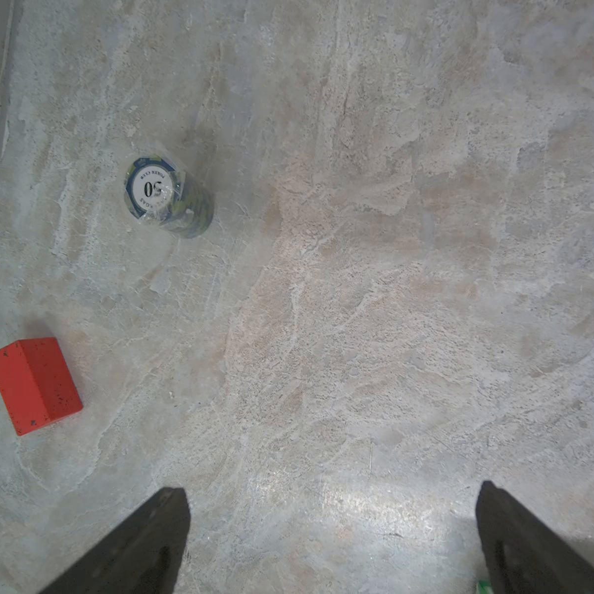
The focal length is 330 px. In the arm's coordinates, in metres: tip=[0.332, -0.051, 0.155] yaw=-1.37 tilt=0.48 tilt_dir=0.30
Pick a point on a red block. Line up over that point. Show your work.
Red block: pixel (27, 366)
Where the gripper would land: (344, 386)
Error right in the picture ≈ -0.217 m
Error up in the picture ≈ 0.017 m
Picture right, in the arm's axes = (cos(yaw), sin(yaw)) = (cos(-1.37), sin(-1.37)) = (0.199, -0.980)
Picture up, in the arm's axes = (-sin(yaw), cos(yaw)) = (0.980, 0.199)
Move = error right · picture right + error up · picture up = -0.217 · (0.199, -0.980) + 0.017 · (0.980, 0.199) = (-0.027, 0.216) m
Goal = tip + move = (0.332, -0.051) + (-0.027, 0.216) = (0.305, 0.165) m
Distance to move = √((-0.027)² + 0.216²) = 0.218 m
Lined up already (within 0.02 m)? 0.218 ≥ 0.02, so no
